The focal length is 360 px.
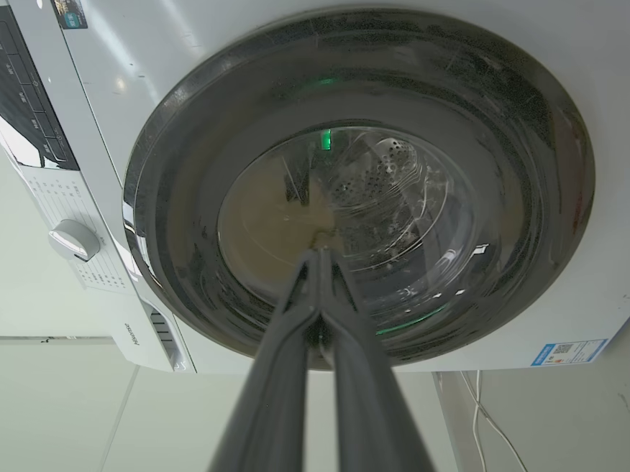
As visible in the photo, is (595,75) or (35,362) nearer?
(595,75)

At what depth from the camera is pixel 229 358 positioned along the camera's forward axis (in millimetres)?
576

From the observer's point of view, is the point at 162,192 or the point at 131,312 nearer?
the point at 162,192

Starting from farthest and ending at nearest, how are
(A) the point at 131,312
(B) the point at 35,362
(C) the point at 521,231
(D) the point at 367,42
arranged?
(B) the point at 35,362 > (A) the point at 131,312 > (C) the point at 521,231 > (D) the point at 367,42

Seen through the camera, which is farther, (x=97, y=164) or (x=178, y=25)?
(x=97, y=164)

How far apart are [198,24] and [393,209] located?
0.281 meters

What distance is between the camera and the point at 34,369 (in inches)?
54.87

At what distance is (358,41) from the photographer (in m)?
0.266

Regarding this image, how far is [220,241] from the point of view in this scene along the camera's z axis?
41.2 cm

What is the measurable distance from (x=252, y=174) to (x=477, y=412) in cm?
109.6

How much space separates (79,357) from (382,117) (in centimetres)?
165.7

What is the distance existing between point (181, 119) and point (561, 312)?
1.814ft

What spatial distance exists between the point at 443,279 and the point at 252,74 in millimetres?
331

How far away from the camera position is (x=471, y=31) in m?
0.269

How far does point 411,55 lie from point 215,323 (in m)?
0.377

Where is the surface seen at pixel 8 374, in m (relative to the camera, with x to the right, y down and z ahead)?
(-1.230, 0.558, 1.371)

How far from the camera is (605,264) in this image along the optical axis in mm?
449

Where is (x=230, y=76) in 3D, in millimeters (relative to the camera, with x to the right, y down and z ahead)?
(-66, -125, 278)

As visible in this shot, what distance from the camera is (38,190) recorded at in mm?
410

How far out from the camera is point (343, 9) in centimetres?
26.4

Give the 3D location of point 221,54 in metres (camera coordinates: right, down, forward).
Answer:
(-0.074, -0.142, 0.278)

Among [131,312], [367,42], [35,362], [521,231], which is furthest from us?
[35,362]

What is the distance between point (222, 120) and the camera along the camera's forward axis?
0.296 m
